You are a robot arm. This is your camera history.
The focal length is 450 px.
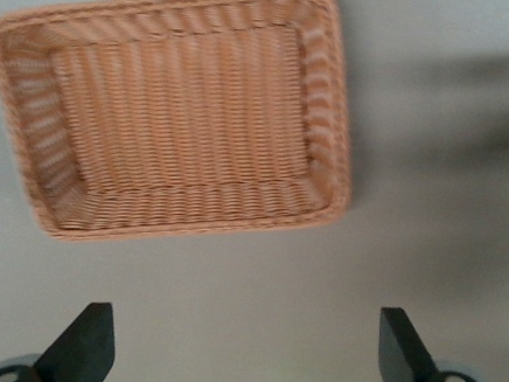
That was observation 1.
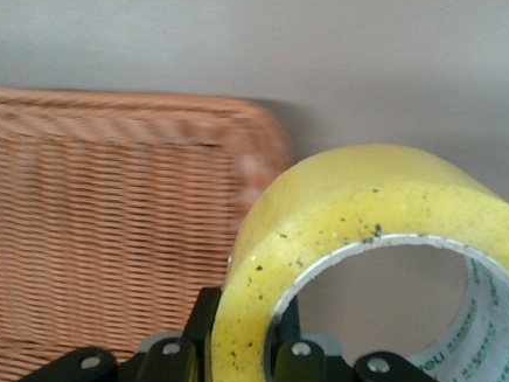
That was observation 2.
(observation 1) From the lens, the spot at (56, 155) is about 20.4 inches away.
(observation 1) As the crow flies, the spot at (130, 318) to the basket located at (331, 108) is 15.1 inches.
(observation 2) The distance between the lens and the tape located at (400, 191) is 4.4 inches.
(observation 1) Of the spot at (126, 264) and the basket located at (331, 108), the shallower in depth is the basket located at (331, 108).
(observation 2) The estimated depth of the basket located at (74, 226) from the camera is 13.8 inches.
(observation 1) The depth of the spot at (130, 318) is 24.2 inches.
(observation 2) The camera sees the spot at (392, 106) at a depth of 12.0 inches.
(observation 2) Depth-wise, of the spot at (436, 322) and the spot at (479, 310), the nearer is the spot at (479, 310).
